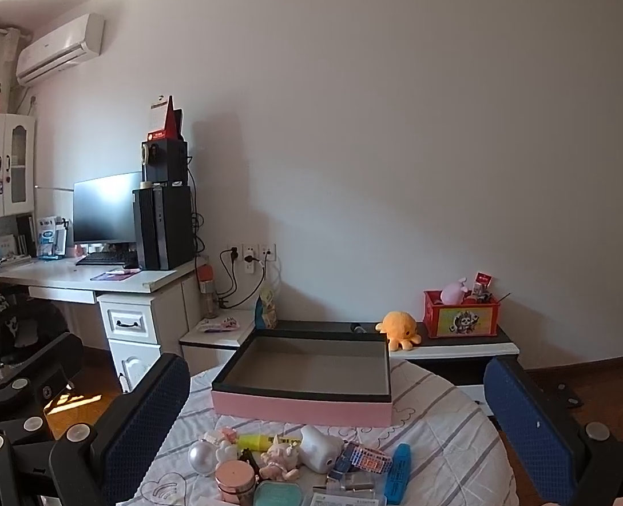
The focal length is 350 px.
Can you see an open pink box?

Yes

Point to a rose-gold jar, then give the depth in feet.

[234, 479], 1.1 ft

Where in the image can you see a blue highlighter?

[399, 473]

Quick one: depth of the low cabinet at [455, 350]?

Approx. 4.5 ft

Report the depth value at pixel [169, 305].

Approx. 4.6 ft

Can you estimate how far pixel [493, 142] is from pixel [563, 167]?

Approx. 1.4 ft

